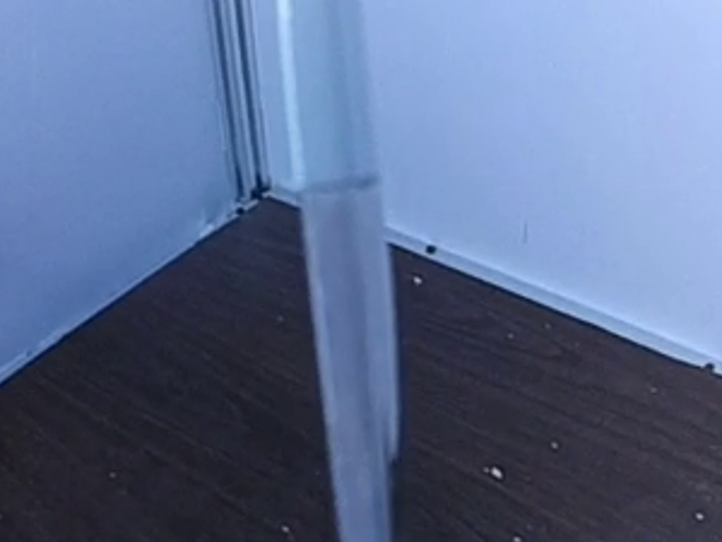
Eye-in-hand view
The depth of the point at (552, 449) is 536 millimeters.
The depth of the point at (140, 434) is 559 millimeters.
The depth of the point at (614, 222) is 617 millimeters.
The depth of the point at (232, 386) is 597 millimeters.
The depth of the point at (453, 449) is 540 millimeters.
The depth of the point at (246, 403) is 582 millimeters.
